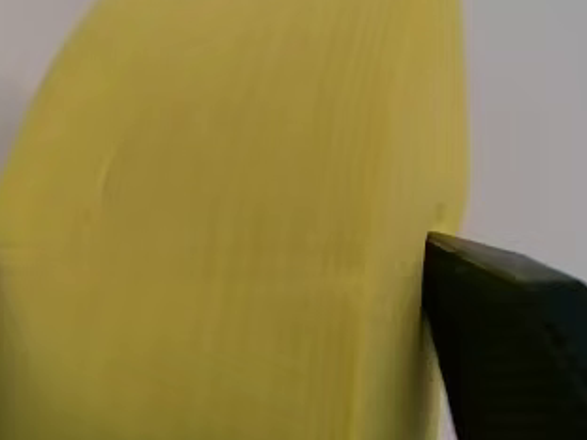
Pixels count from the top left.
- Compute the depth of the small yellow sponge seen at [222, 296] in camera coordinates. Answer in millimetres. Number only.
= 77
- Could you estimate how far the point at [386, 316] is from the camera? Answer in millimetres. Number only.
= 84
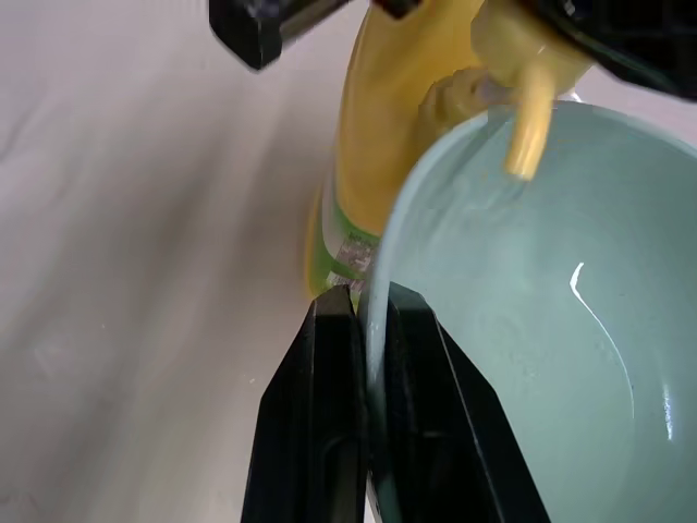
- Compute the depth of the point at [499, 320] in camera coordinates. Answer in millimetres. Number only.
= 130
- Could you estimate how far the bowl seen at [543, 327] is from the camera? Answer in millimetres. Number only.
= 133
